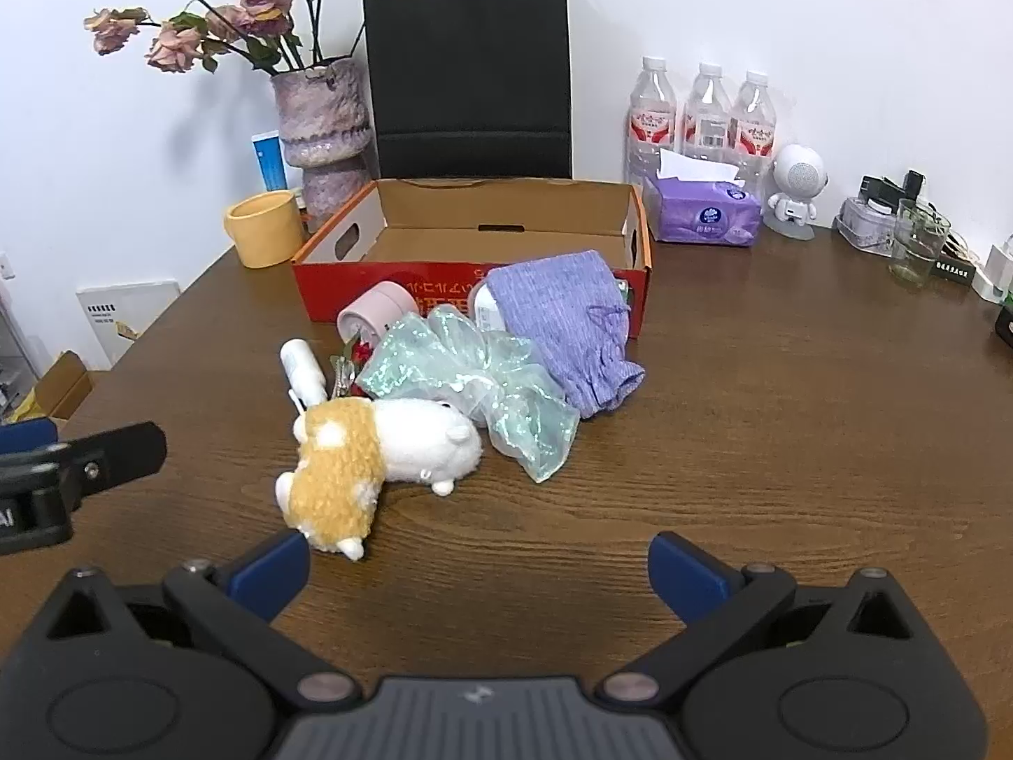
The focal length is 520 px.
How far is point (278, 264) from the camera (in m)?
0.63
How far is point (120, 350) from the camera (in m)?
1.20
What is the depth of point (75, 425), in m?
0.43
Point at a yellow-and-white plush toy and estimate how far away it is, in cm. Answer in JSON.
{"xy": [357, 444], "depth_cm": 31.3}
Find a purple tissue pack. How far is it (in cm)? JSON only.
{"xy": [683, 210], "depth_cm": 56.6}
